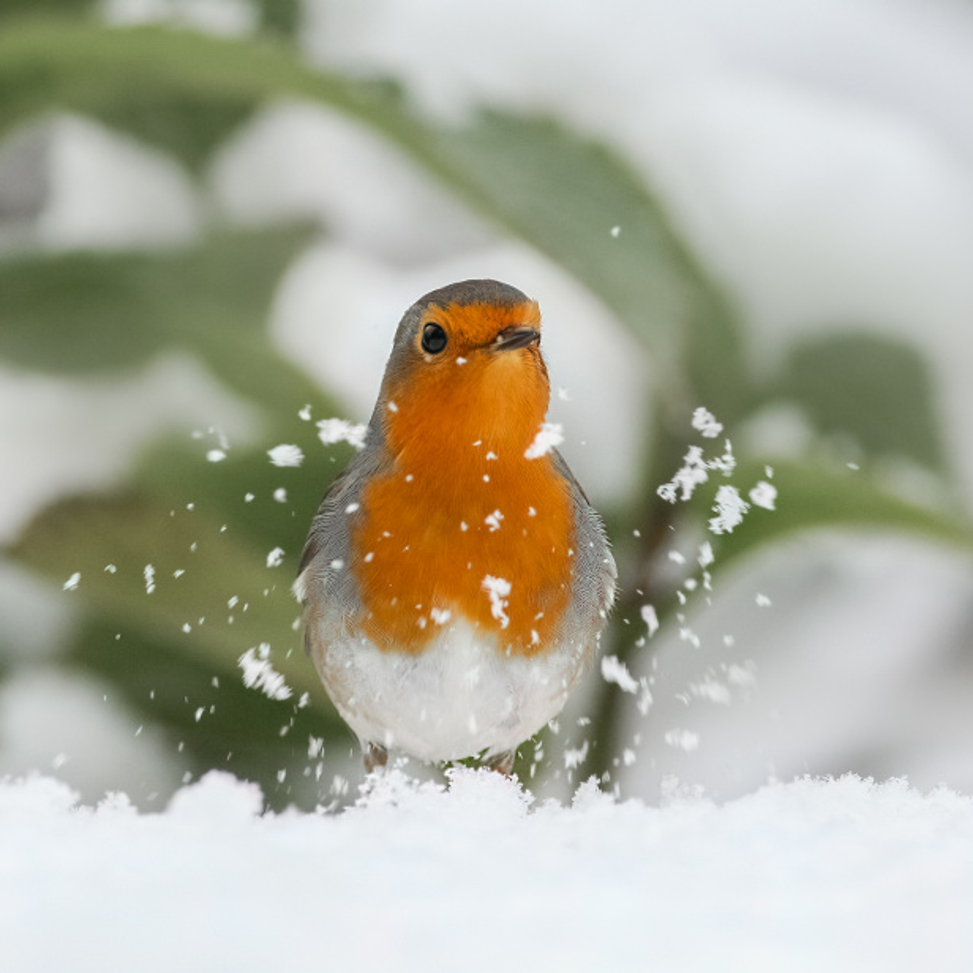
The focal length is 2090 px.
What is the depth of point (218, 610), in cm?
55.5
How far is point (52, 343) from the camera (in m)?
0.697
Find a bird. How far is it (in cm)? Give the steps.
Pixel: (455, 545)
Edges: (441, 758), (479, 280)
Size in the image = sqrt((479 - 441)^2 + (758 - 280)^2) = 480 px
True size ≈ 10.7 cm
Depth = focal length * true size / size in the image = 2090 * 10.7 / 480 = 46.6 cm
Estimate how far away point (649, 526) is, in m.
0.579
